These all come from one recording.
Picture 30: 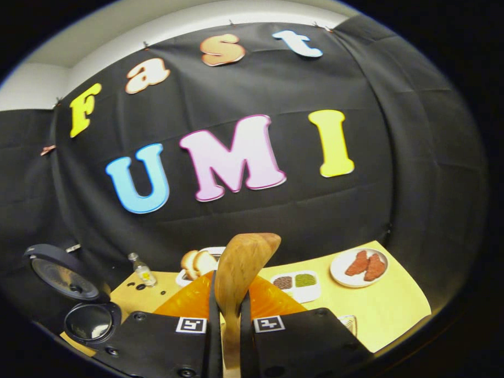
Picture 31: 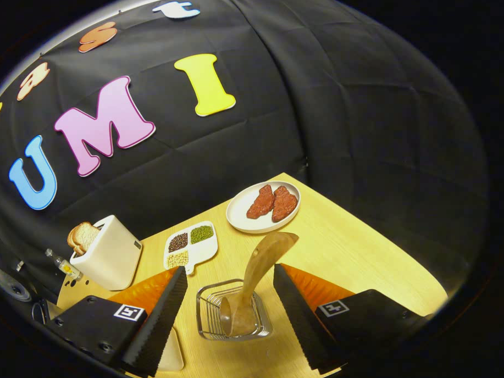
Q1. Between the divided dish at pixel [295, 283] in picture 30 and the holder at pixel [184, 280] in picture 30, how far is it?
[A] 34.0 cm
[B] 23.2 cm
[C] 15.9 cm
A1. A

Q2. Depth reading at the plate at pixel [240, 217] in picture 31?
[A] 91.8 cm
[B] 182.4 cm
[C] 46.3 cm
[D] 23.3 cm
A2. C

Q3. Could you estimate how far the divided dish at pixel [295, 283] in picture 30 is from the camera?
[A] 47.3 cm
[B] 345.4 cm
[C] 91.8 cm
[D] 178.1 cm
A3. A

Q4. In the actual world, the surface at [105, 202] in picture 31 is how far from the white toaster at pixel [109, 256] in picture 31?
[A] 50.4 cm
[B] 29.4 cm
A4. B

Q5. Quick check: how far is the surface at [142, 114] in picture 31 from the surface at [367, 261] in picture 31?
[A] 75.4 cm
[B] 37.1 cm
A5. A

